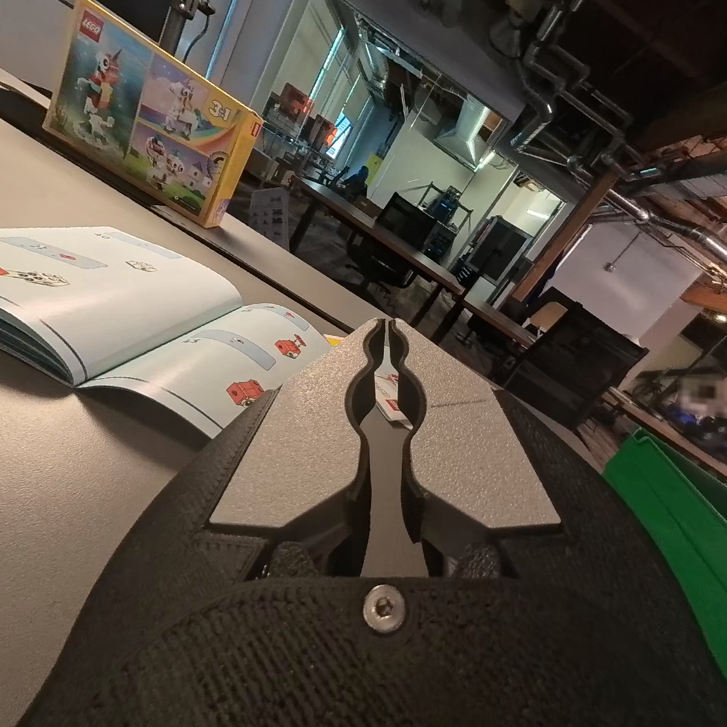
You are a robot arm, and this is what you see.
The scene depth at pixel (42,196) is 313 millimeters.
In camera coordinates, pixel (26,342) has a depth of 176 millimeters.
Of pixel (2,715) and pixel (48,129), the camera is farther from pixel (48,129).
